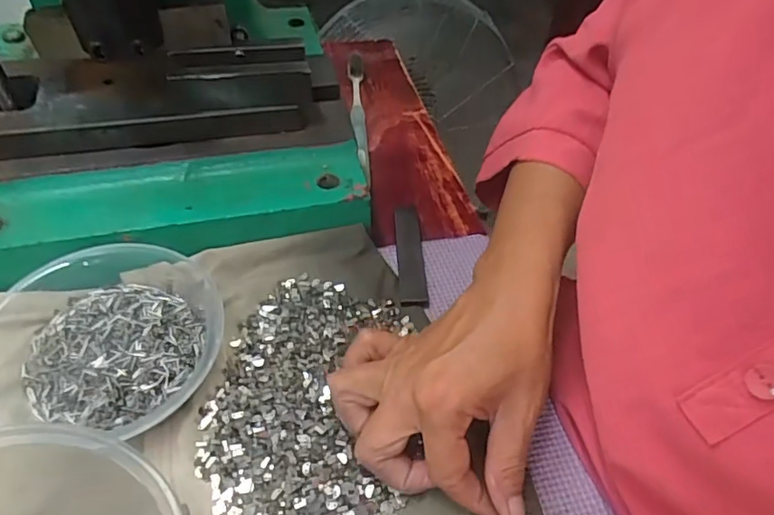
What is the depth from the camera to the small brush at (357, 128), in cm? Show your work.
Edges: (361, 56), (369, 188)
Real size parallel to the image plane ~ 11.7 cm
Apparent size = sqrt((369 - 361)**2 + (188 - 56)**2) = 132 px
Focal length ~ 560 px
Distance from the camera = focal length * real size / apparent size = 560 * 11.7 / 132 = 49.6 cm
